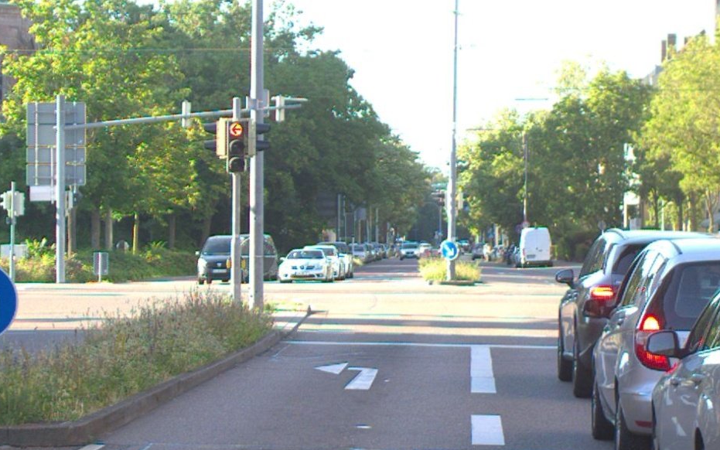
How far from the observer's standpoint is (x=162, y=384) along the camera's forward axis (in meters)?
23.3

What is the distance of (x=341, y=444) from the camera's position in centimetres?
1990

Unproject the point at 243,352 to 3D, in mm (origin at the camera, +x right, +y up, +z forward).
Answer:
(-1293, -1420, 29560)

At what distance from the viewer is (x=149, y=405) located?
70.4ft

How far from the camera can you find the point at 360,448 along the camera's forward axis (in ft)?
64.5

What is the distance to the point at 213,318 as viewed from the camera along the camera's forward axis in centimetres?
3083

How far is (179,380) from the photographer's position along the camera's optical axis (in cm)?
2419

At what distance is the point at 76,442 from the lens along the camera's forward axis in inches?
749

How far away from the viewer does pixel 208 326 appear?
30.4 metres

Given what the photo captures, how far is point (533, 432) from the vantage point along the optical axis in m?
21.5
